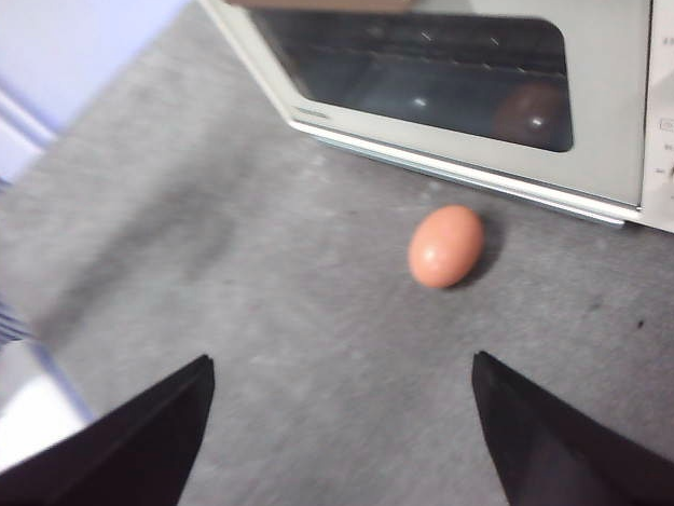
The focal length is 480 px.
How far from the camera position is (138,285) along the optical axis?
469 mm

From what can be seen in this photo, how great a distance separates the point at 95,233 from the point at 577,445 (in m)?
0.563

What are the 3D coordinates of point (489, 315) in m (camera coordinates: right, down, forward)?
(0.096, 0.040, 0.307)

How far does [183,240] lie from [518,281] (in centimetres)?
31.4

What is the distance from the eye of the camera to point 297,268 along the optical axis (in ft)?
1.300

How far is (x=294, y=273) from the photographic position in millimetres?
394

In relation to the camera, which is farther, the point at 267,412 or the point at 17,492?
the point at 267,412

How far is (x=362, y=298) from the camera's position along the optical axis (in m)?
0.355

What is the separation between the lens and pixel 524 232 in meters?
0.326

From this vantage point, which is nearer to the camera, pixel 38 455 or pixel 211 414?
pixel 38 455

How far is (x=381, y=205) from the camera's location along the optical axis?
0.392m

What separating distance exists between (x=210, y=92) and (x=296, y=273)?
12.56 inches

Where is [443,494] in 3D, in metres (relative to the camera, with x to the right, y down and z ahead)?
(0.058, 0.132, 0.267)

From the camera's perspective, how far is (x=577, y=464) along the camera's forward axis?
7.6 centimetres

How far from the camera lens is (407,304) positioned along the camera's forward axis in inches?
13.24

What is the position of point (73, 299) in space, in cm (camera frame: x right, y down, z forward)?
(-26.8, 4.7, 50.1)

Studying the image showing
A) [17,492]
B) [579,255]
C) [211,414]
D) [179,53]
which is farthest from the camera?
[179,53]

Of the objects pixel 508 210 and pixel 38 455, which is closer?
pixel 38 455

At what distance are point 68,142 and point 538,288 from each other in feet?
2.180

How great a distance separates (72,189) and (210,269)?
30.1cm

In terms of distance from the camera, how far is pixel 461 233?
31.2 centimetres

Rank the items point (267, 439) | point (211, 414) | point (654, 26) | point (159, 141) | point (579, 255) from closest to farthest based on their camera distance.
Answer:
point (654, 26) → point (579, 255) → point (267, 439) → point (211, 414) → point (159, 141)

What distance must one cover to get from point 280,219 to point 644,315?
0.282 m
